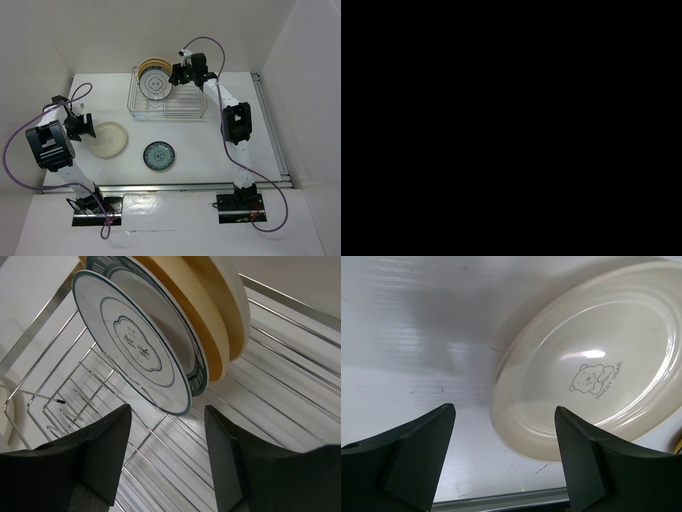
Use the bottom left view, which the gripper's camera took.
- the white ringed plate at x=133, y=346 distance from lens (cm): 22.4
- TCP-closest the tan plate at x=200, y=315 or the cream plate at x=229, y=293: tan plate
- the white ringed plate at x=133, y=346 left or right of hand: left
